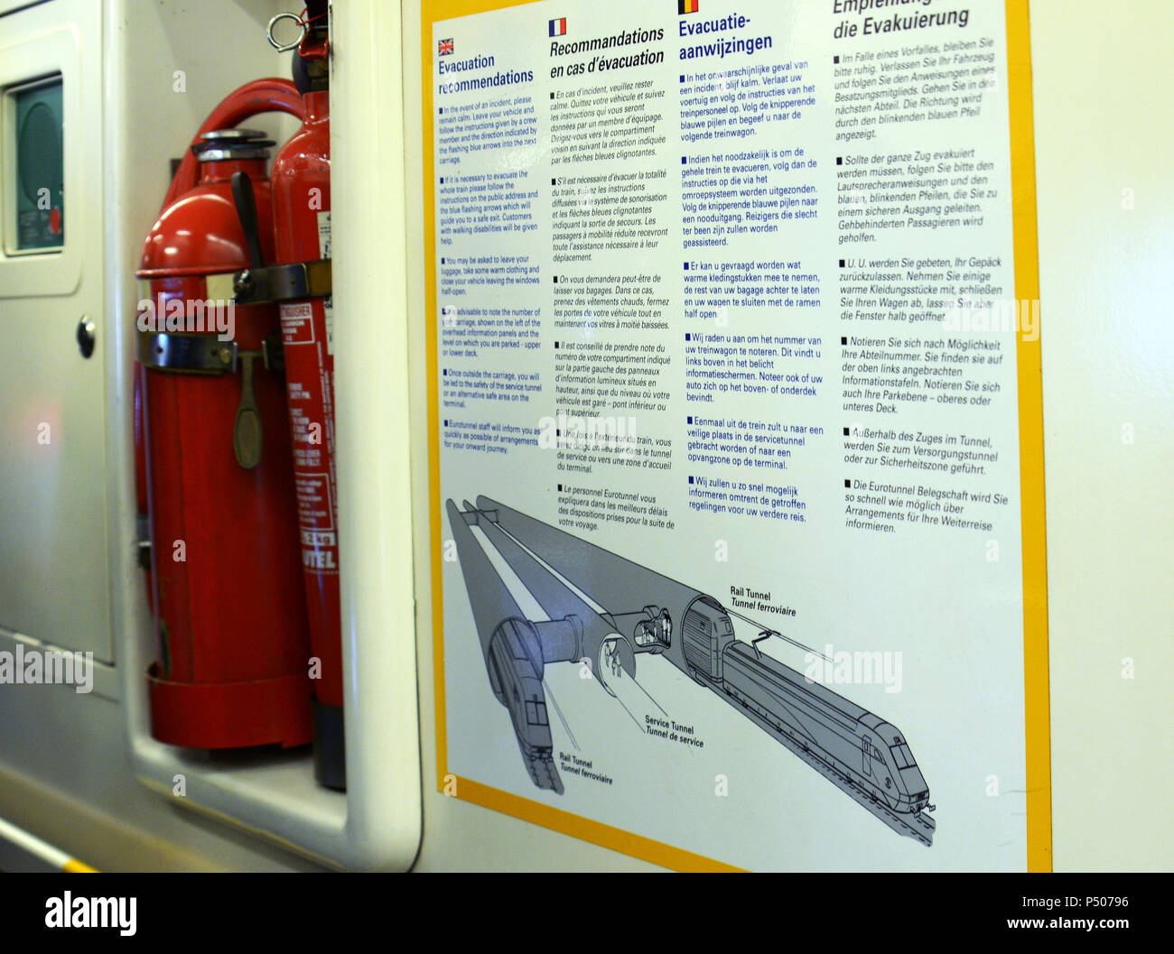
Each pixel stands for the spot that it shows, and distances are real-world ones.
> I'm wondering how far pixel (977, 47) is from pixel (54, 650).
1.13 meters
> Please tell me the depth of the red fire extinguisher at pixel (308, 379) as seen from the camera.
Somewhere near 1.40 meters.
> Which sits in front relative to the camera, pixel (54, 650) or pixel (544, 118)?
The nearer one is pixel (544, 118).
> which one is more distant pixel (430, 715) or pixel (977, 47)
That would be pixel (430, 715).
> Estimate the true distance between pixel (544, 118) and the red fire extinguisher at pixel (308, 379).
Close to 0.31 meters.
